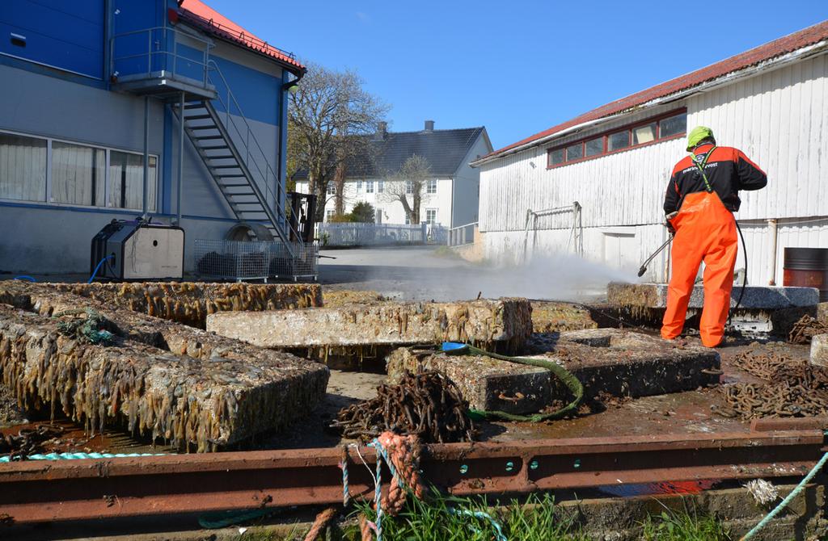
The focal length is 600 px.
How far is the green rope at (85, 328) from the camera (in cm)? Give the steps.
Edges: (57, 330), (115, 334)
True size ≈ 33.4 cm
Apparent size = √((115 − 57)² + (334 − 330)²) = 58 px
Distance from the camera = focal length × true size ÷ apparent size = 600 × 33.4 ÷ 58 = 345.5 cm
